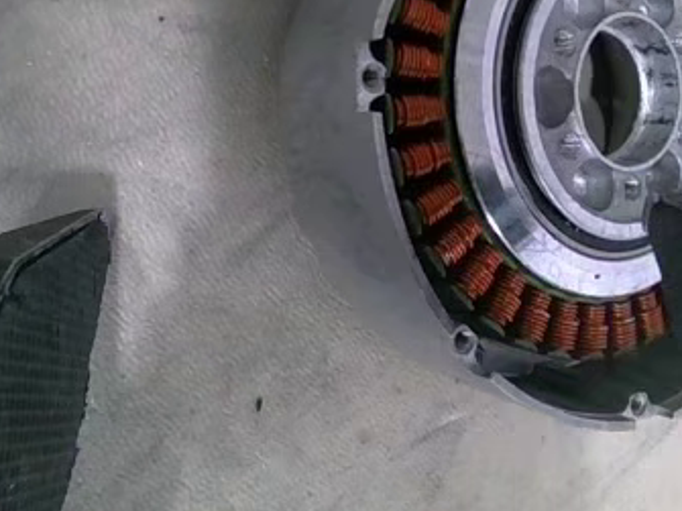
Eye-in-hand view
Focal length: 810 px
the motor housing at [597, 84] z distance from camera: 134 millimetres.
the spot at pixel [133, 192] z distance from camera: 104 millimetres.
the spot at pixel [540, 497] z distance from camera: 149 millimetres.
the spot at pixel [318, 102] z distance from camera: 100 millimetres.
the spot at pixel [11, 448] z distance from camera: 72 millimetres.
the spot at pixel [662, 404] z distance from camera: 114 millimetres.
